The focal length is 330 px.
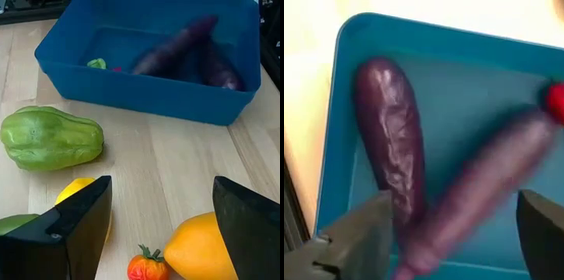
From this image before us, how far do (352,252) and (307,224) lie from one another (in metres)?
0.243

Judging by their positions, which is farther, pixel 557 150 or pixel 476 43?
pixel 557 150

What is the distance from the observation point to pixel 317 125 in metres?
0.272

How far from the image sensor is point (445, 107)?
26.9 cm

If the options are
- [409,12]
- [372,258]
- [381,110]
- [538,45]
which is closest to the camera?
[372,258]

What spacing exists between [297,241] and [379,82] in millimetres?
159

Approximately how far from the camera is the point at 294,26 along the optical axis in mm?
261

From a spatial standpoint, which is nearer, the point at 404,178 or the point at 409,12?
the point at 404,178

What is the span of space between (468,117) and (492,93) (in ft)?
0.089

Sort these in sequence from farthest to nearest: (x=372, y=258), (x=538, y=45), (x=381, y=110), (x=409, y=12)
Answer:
(x=409, y=12)
(x=381, y=110)
(x=538, y=45)
(x=372, y=258)

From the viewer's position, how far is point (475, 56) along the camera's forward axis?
0.828ft

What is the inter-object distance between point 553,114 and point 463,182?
90mm

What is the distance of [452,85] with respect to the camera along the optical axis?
267 millimetres

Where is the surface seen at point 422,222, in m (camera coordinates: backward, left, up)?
(-0.242, 0.001, -0.060)

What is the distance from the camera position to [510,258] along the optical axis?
0.939ft

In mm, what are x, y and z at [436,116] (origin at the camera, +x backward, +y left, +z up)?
(-270, -10, 19)

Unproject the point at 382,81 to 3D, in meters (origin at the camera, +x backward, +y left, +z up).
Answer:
(-0.217, 0.027, 0.038)

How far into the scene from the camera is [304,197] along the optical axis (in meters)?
0.281

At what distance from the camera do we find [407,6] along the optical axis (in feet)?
0.854

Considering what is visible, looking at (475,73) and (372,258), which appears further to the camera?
(475,73)

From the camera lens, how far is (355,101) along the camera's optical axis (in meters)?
0.226

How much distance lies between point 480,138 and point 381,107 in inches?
3.71

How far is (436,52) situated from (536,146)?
102 mm
